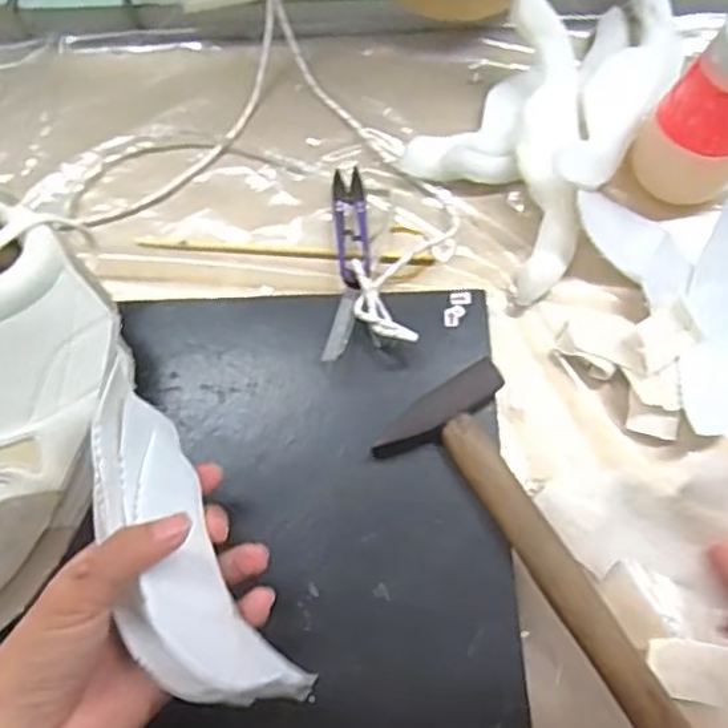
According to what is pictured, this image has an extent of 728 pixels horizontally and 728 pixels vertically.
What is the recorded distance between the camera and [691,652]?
1.288 feet

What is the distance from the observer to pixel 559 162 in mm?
441

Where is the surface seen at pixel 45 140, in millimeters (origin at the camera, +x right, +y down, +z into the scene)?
(-217, -153, 512)

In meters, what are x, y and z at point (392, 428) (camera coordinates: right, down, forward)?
(0.016, 0.035, 0.411)

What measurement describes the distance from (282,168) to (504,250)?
159 millimetres

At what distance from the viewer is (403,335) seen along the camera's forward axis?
421mm

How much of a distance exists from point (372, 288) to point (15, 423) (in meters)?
0.206

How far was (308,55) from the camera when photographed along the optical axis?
1.725 feet

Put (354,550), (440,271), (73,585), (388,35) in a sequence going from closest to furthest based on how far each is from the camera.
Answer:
(73,585)
(354,550)
(440,271)
(388,35)

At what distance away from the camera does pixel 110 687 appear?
32.0 centimetres

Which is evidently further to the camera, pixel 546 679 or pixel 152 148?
pixel 152 148

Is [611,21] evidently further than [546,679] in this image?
Yes

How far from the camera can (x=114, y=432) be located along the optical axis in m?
0.339

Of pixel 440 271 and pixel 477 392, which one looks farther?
pixel 440 271

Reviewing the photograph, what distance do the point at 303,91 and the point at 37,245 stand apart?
9.46 inches

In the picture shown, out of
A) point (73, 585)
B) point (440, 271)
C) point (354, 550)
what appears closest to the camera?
point (73, 585)

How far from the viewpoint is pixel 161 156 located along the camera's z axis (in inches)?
20.00

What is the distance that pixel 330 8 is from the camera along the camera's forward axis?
1.706 ft

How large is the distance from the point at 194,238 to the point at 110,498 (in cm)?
20.8

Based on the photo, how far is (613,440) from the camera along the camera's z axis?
17.40 inches

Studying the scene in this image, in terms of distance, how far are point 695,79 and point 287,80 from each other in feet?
0.864

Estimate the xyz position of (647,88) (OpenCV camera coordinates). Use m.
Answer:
(0.184, -0.179, 0.489)

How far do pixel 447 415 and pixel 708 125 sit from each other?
0.733 ft
